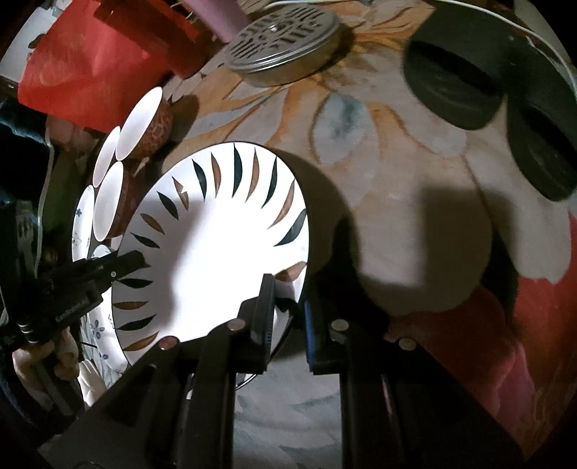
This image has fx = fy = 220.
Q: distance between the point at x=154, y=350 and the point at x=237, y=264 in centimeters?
10.1

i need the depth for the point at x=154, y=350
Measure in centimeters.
6.0

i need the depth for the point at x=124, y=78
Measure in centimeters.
24.8

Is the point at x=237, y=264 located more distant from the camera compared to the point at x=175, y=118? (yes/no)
no

